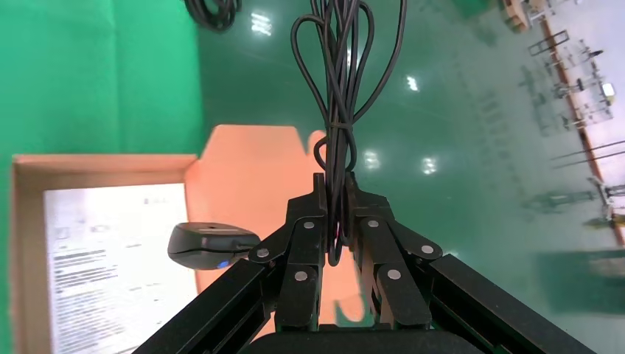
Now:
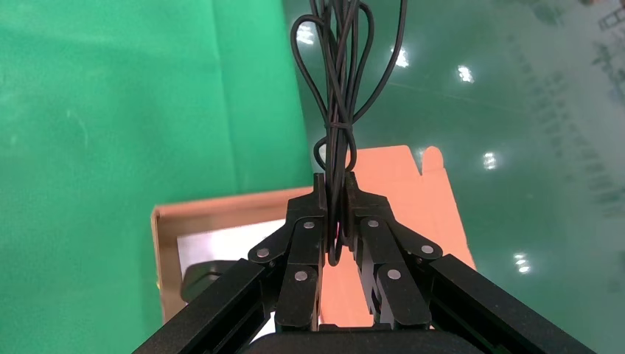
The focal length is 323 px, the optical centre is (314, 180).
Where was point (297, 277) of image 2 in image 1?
on the gripper
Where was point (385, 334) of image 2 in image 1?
on the gripper
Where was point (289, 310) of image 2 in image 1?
on the gripper
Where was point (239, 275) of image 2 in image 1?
on the gripper
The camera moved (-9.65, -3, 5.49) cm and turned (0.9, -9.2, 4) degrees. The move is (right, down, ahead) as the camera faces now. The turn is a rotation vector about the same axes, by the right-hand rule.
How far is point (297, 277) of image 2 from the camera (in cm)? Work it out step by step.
Same point in image 1: it moves with the camera, so can't triangulate
Depth ≈ 8.9 cm
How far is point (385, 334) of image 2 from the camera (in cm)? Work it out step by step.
Same point in image 1: it moves with the camera, so can't triangulate
Depth ≈ 6.6 cm
